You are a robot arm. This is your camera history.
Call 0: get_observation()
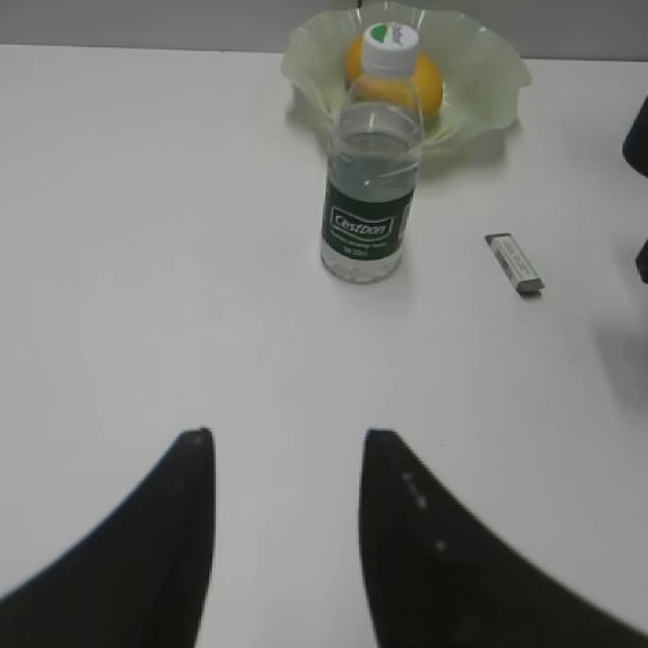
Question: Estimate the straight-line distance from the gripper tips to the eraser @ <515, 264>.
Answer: Approximately 405 mm

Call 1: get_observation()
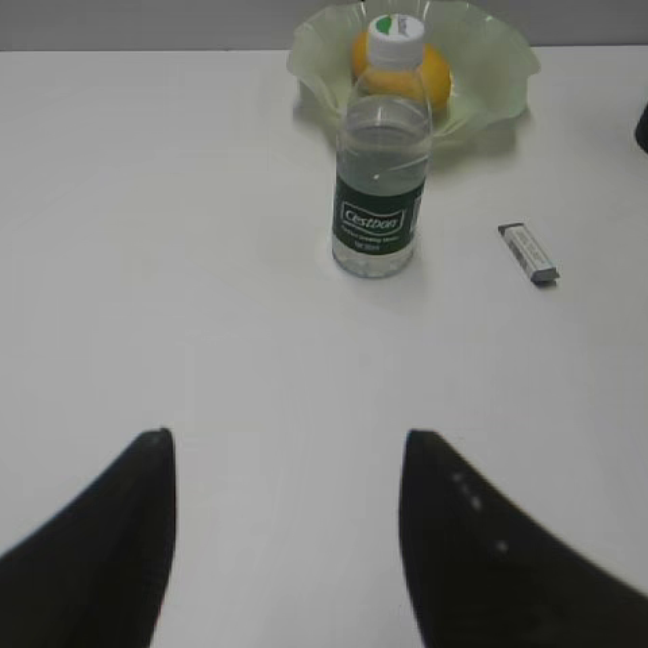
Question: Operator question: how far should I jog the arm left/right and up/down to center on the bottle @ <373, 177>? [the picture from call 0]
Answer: Right 58 mm, then up 1 mm

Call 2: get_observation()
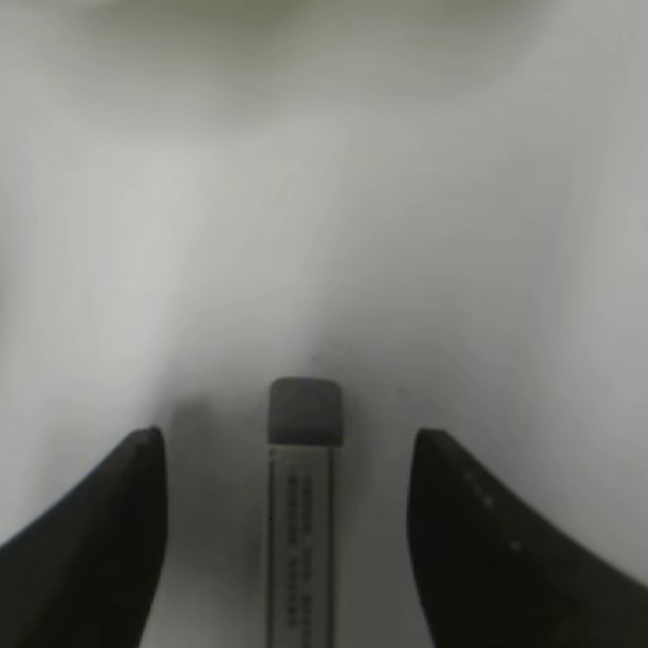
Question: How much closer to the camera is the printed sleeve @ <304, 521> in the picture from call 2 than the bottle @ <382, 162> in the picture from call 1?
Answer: 270 mm

